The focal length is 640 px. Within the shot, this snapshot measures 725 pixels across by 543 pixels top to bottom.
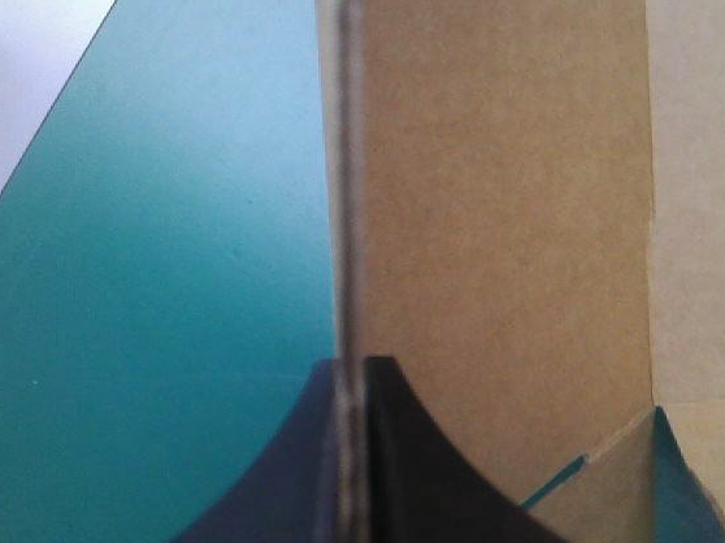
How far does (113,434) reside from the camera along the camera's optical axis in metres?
0.410

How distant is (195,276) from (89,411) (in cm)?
11.3

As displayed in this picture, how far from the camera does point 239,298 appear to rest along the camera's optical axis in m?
0.390

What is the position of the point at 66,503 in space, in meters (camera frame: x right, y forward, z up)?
(-0.187, 0.417, -0.146)

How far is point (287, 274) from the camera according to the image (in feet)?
1.251

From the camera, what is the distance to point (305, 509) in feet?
0.236

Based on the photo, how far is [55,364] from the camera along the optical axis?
429 mm

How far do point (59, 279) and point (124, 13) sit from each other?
0.190m

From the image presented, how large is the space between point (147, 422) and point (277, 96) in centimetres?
21.8

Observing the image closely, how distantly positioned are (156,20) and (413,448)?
42.3 centimetres

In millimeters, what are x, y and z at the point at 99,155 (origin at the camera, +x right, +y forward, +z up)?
(-179, 434, 80)

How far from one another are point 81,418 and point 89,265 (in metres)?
0.099

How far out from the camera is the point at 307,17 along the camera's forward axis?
39.5cm

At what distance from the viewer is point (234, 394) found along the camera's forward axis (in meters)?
0.386

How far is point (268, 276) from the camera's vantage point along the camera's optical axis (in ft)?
1.265

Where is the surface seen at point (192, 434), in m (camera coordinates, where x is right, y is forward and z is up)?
(-0.102, 0.392, -0.098)

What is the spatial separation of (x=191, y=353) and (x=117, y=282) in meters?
0.074

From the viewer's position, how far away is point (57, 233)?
43.9cm
